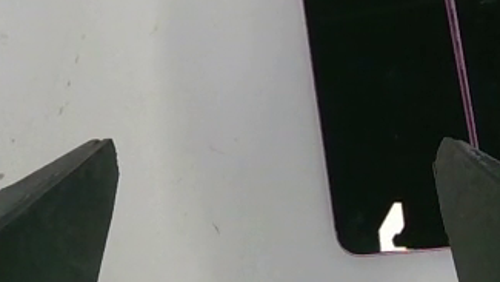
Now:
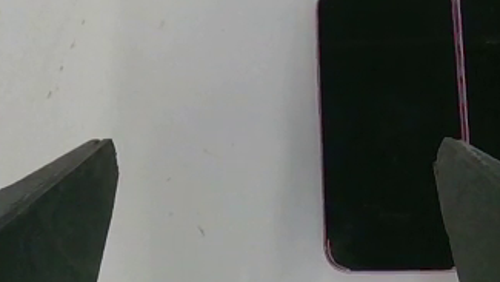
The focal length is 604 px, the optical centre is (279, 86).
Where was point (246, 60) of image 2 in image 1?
[240, 53]
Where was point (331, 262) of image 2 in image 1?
[344, 249]
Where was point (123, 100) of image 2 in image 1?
[128, 108]
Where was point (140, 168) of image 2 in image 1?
[152, 173]
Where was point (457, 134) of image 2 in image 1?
[459, 103]
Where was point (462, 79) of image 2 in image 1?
[458, 44]
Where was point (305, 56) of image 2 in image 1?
[297, 41]
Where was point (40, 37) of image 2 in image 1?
[46, 56]
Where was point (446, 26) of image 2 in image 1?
out of view
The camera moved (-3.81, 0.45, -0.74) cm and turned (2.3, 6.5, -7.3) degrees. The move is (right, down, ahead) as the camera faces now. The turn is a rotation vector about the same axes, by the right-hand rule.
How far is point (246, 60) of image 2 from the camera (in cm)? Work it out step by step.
Same point in image 1: (240, 53)
Lens distortion: small
Corrected for the turn = (240, 53) rotated by (-2.3, -6.5, 7.3) degrees = (174, 68)
Disparity in x = 174 - 246 = -72 px
Pixels from centre = 174 - 279 = -105 px
Depth = (focal length * move right - pixels from centre * move ahead) / disparity = (604 * (-3.81) - (-105) * (-0.74)) / (-72) = (-2301.24 - 77.7) / (-72) = -2378.94 / (-72) = 33.0 cm
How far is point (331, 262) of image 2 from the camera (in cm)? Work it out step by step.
Same point in image 1: (344, 249)
Lens distortion: small
Corrected for the turn = (344, 249) rotated by (-2.3, -6.5, 7.3) degrees = (253, 277)
Disparity in x = 253 - 331 = -78 px
Pixels from centre = 253 - 279 = -26 px
Depth = (focal length * move right - pixels from centre * move ahead) / disparity = (604 * (-3.81) - (-26) * (-0.74)) / (-78) = (-2301.24 - 19.24) / (-78) = -2320.48 / (-78) = 29.7 cm
